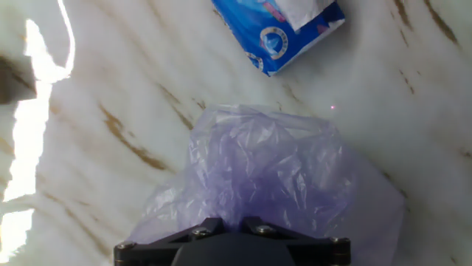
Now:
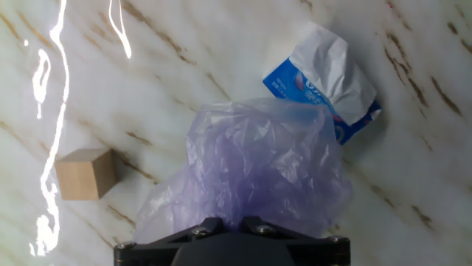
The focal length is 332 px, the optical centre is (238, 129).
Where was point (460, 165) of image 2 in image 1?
[452, 117]
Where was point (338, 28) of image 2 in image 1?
out of view
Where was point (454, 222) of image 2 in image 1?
[439, 198]
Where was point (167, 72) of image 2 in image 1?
out of view
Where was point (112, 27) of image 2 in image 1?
out of view
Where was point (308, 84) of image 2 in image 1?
out of view
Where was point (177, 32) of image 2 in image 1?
out of view
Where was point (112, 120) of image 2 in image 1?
[7, 19]
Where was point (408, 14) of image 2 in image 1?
out of view
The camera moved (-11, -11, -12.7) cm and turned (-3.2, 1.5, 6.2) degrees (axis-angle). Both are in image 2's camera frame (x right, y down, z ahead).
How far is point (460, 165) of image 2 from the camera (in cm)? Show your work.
Same point in image 1: (452, 117)
Lens distortion: small
With the camera's turn undone = (452, 117) rotated by (3.2, -1.5, -6.2) degrees = (438, 76)
Shift in y = 76 − 165 = -89 px
Pixels from centre = 76 − 129 = -53 px
Depth = (focal length × move down − pixels from centre × move ahead) ÷ shift = (332 × (-11) − (-53) × (-12.7)) ÷ (-89) = (-3652 − 673.1) ÷ (-89) = -4325.1 ÷ (-89) = 48.6 cm
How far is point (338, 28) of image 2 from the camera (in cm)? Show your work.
Same point in image 1: out of view, so can't triangulate
Estimated depth ≈ 45.0 cm
